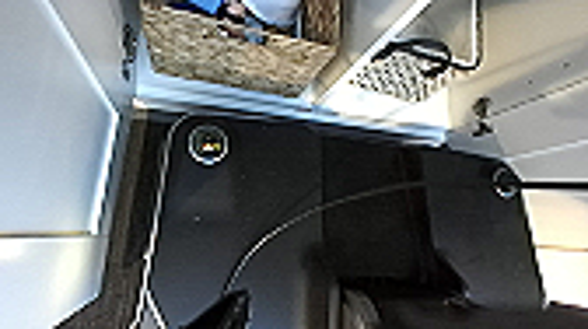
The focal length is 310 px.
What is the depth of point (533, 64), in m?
0.65
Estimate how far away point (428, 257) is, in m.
0.51
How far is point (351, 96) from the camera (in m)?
0.77
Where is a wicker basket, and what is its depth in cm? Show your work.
Pixel: (274, 68)
Opposite edges: (152, 49), (334, 49)
Size in pixels = 334 - 152 = 182 px
Actual size ≈ 31.1 cm
Distance = focal length × actual size / size in pixels = 310 × 31.1 / 182 = 53.0 cm
